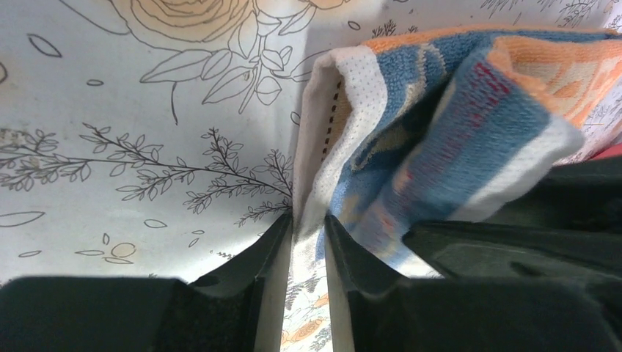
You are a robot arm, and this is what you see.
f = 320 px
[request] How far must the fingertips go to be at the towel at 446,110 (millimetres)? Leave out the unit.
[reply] 77
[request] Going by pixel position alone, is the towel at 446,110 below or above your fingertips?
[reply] above
